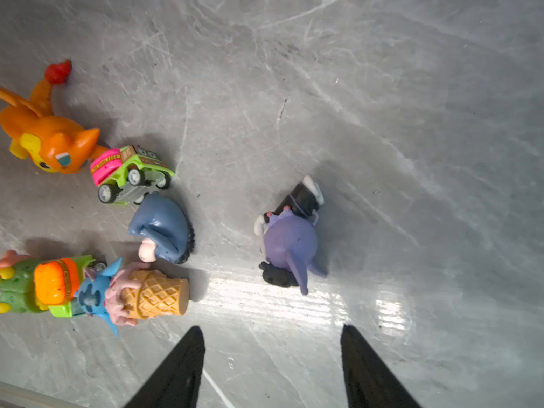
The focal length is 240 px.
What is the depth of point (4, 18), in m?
0.211
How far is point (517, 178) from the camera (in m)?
0.129
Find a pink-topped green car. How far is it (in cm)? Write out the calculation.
Pixel: (129, 170)
Endpoints: (96, 185), (166, 164)
Span in pixels = sqrt((166 - 96)^2 + (185 - 164)^2) = 73 px
Real span: about 5.1 cm
Depth = focal length * real span / span in pixels = 240 * 5.1 / 73 = 16.8 cm
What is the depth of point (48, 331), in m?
0.224
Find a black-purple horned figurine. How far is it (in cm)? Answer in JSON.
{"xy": [285, 226], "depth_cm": 13.0}
